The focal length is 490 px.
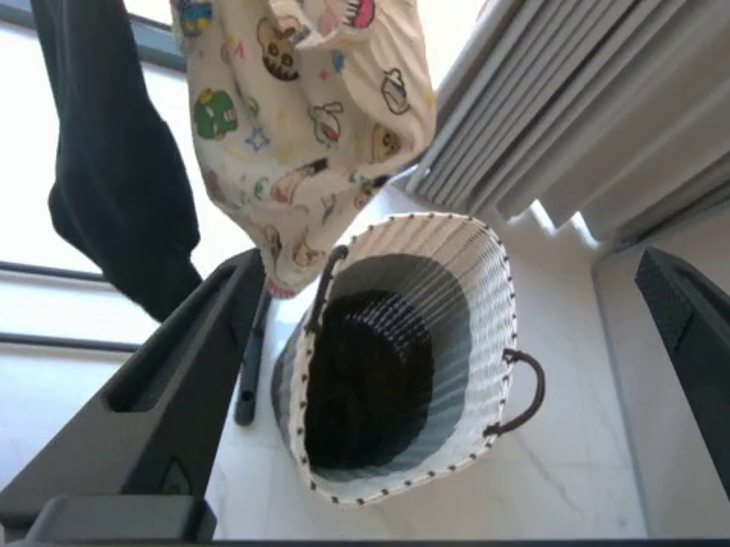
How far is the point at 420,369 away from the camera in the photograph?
1110 mm

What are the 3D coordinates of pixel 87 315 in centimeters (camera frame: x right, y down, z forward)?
(-54.8, 8.3, 102.4)

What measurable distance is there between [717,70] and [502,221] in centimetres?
66.6

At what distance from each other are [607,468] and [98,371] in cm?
125.0

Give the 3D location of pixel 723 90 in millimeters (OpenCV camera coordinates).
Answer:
(808, -415, 1028)

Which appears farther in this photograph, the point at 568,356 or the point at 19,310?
the point at 568,356

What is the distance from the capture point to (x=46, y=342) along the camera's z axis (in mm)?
980

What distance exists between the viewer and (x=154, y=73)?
1.301 m

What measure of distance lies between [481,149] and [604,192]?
17.42 inches

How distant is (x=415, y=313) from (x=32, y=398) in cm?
74.7

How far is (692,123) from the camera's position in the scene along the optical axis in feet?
3.717

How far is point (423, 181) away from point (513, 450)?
0.767 metres

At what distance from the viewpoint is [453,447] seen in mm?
768

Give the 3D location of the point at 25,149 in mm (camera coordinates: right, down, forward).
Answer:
(-721, -265, 1108)

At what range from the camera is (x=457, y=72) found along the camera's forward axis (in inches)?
42.49

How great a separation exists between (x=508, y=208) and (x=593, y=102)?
430mm

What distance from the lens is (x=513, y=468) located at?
119.2cm

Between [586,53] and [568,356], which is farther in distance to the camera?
[568,356]

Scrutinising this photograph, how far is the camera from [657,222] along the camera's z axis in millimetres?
1429

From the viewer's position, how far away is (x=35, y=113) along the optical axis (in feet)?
3.752
